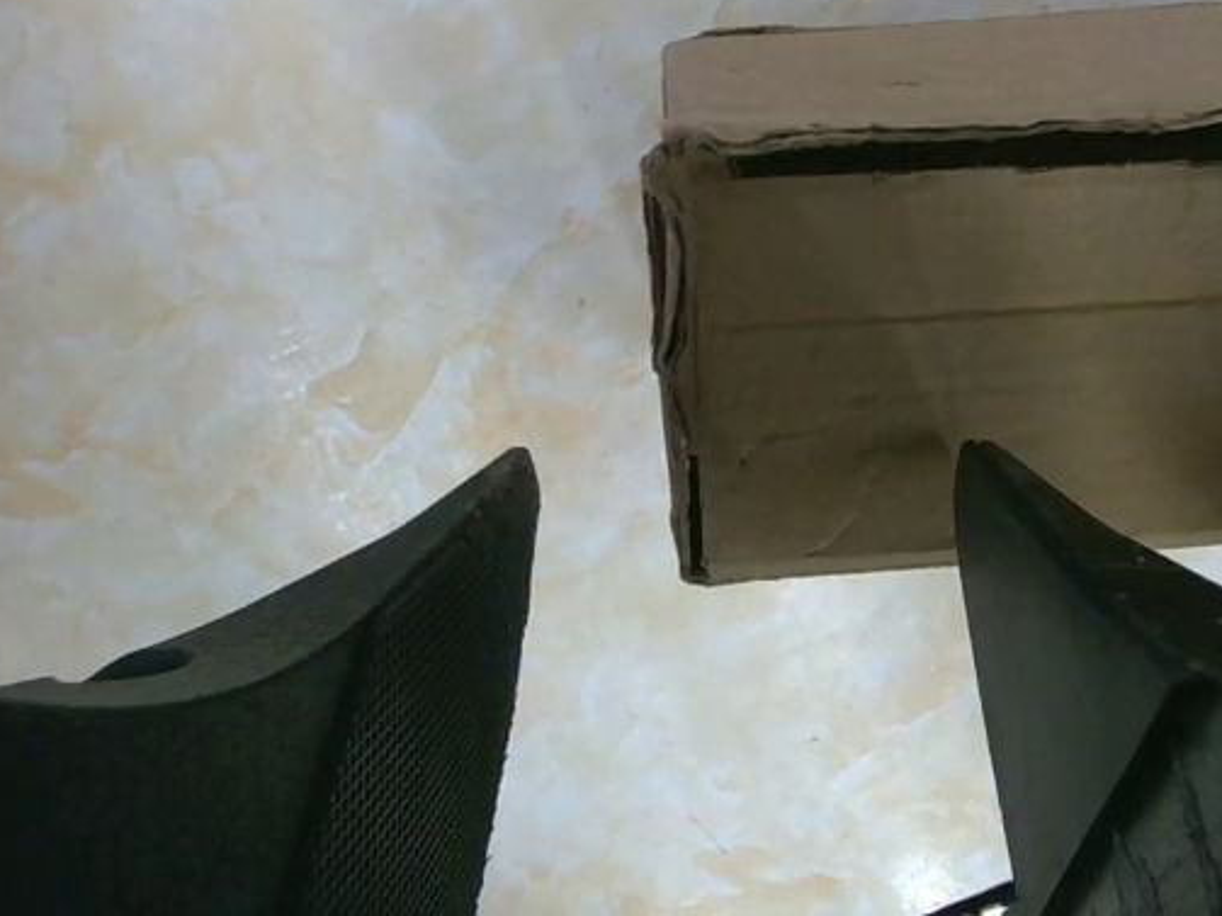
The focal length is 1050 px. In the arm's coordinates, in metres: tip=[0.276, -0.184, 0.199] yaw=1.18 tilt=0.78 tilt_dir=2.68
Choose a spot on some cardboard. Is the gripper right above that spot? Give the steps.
Cardboard: at (1033, 234)
Where the gripper would land: (753, 467)
Offset right in the picture ≈ 0.040 m
Offset up in the picture ≈ 0.034 m
Picture right, in the arm's axes = (cos(yaw), sin(yaw)) = (cos(1.18), sin(1.18)) = (0.381, 0.925)
Picture up, in the arm's axes = (-sin(yaw), cos(yaw)) = (-0.925, 0.381)
Move = offset right × picture right + offset up × picture up = 0.040 × (0.381, 0.925) + 0.034 × (-0.925, 0.381) = (-0.016, 0.050) m
New position = tip + move = (0.276, -0.184) + (-0.016, 0.050) = (0.260, -0.134) m
Length of the move = √((-0.016)² + 0.050²) = 0.052 m
Lined up (within 0.02 m)? 0.052 ≥ 0.02, so no
